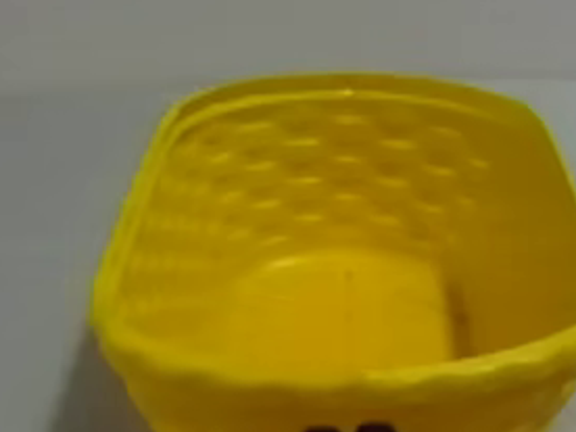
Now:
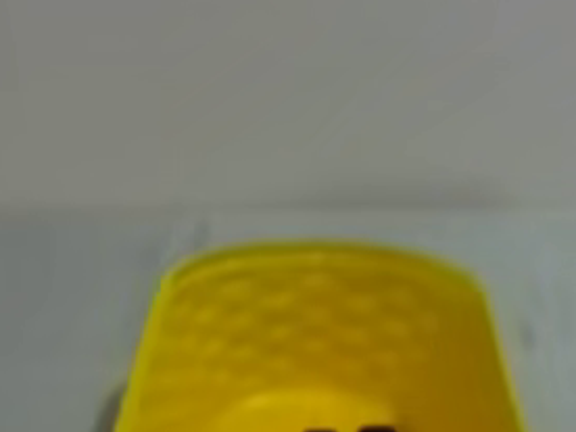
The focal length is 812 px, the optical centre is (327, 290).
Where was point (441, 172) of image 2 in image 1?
[482, 37]
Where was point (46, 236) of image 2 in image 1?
[52, 116]
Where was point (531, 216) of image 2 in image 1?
out of view
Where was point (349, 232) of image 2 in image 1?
hidden
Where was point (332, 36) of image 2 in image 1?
out of view
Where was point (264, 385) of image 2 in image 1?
[290, 244]
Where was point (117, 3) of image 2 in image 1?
out of view
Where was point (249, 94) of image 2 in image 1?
out of view
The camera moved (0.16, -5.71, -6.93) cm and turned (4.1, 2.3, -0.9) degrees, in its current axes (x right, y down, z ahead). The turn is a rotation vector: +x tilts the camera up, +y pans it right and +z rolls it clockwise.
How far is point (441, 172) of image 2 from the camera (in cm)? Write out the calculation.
Same point in image 1: (482, 37)
Lens distortion: too large to triangulate
Estimated depth: about 75.5 cm
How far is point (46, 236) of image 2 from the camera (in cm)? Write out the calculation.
Same point in image 1: (52, 116)
Lens distortion: too large to triangulate
Estimated depth: about 72.5 cm
